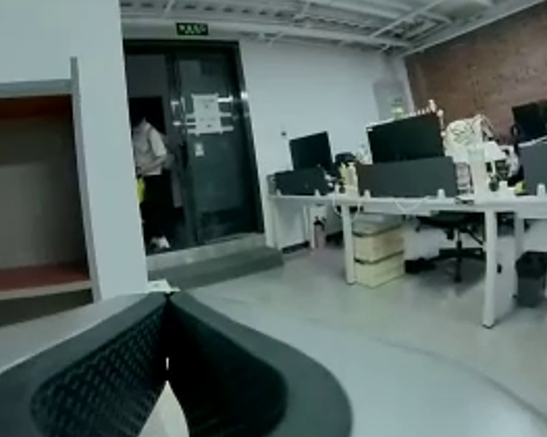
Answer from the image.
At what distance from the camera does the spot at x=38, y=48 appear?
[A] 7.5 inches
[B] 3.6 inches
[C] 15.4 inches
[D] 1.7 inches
C
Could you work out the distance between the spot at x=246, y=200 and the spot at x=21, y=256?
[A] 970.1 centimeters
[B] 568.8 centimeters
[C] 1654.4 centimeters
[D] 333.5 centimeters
D
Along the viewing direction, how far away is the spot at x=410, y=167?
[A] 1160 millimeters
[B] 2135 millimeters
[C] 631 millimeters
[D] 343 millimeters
B
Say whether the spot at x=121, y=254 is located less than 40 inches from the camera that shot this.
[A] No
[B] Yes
B
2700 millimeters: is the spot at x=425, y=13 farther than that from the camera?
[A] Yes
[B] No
A
